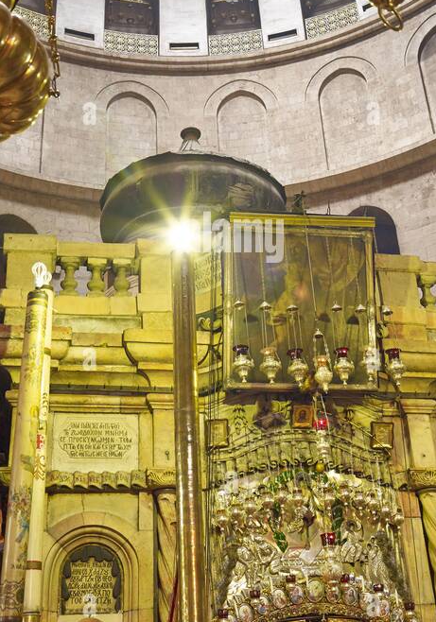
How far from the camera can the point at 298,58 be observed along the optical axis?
20565 millimetres

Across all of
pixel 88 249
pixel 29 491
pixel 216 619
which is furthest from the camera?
pixel 88 249

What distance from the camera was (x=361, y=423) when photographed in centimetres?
814

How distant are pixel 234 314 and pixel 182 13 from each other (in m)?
15.6

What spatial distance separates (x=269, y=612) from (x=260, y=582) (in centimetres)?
24

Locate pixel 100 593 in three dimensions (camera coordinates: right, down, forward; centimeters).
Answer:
(-101, 244, 729)

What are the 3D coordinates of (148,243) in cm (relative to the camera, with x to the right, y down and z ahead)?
(-72, -71, 866)

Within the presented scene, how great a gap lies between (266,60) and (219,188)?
10.6m

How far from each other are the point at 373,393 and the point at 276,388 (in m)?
1.00

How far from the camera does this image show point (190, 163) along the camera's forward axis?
11139mm

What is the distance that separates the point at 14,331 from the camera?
771cm

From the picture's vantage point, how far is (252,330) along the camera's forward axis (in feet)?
27.0

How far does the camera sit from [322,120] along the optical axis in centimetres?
1990

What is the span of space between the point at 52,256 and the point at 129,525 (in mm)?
2765

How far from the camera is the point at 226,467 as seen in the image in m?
7.76

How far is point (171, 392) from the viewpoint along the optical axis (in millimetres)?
7984

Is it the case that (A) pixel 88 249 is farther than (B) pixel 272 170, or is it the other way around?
(B) pixel 272 170

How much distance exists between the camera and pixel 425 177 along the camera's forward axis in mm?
18062

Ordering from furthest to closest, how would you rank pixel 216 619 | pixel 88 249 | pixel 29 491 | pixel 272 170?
1. pixel 272 170
2. pixel 88 249
3. pixel 216 619
4. pixel 29 491

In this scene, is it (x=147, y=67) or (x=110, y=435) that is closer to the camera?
(x=110, y=435)

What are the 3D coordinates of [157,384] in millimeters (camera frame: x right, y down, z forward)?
(-578, 695, 7971)

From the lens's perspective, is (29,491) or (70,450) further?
(70,450)

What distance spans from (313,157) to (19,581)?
15639 millimetres
